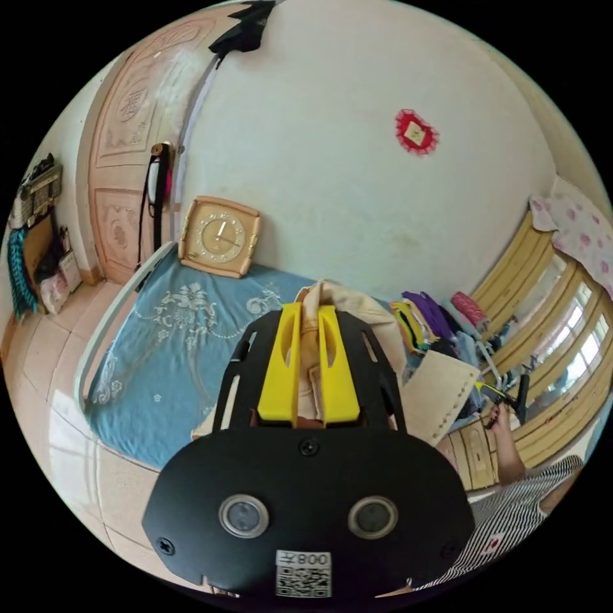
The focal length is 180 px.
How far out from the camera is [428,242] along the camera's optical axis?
1024 mm

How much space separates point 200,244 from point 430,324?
1.390m

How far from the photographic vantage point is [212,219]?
2.554 feet

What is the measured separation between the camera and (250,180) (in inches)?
28.46

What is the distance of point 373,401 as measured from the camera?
0.212 feet

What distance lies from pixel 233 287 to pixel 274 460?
90.6cm

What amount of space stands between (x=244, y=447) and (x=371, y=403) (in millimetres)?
49

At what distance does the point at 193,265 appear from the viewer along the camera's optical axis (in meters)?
0.818

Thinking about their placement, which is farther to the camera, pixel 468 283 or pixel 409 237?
pixel 468 283

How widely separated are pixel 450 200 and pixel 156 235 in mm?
1743

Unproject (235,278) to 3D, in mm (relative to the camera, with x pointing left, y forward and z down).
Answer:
(388, 905, -174)

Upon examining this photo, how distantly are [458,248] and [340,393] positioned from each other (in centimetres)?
158.4

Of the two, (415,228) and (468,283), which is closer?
(415,228)

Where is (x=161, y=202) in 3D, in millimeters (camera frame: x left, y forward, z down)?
(753, 637, -558)

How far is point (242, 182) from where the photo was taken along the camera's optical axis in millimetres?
723

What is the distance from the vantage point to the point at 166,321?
1.924 feet

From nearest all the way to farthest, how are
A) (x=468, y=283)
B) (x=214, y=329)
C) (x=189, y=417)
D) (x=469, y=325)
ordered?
(x=189, y=417), (x=214, y=329), (x=469, y=325), (x=468, y=283)

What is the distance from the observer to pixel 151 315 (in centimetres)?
56.4

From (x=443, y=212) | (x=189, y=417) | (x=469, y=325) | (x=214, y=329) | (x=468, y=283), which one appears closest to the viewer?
(x=189, y=417)

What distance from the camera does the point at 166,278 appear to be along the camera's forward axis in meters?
0.704

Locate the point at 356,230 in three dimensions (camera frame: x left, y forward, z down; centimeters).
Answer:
(-28.1, 96.1, -46.9)

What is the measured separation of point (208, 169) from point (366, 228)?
0.919m

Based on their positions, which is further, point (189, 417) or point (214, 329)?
point (214, 329)
